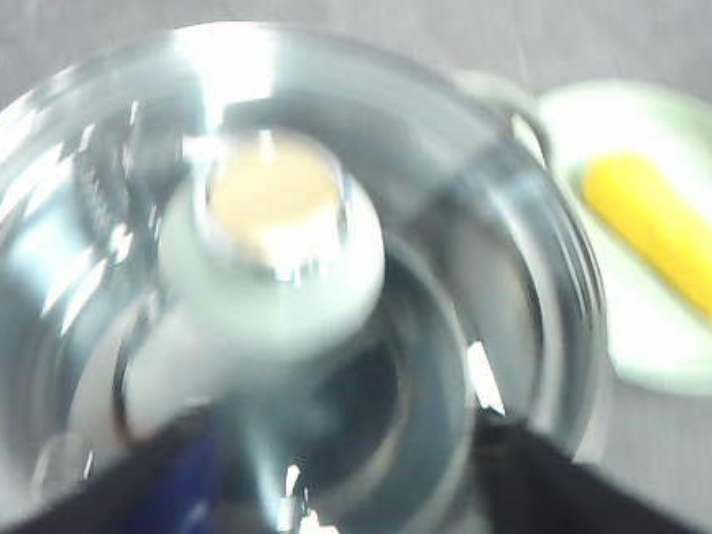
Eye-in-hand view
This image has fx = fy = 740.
Is the knob seen at (275, 247) more in the foreground than the spot at (91, 327)?
=> Yes.
Which has the lower depth value, the spot at (449, 17) or the spot at (127, 482)?
=> The spot at (127, 482).
Find the distance between the spot at (676, 81) and the camera. Give it in cm.
=> 52 cm.
How far into the scene is the spot at (530, 267), counting from the camera, in cm?
=> 29 cm.
I want the one farther from the camera, the spot at (15, 30) or the spot at (354, 155).
=> The spot at (15, 30).
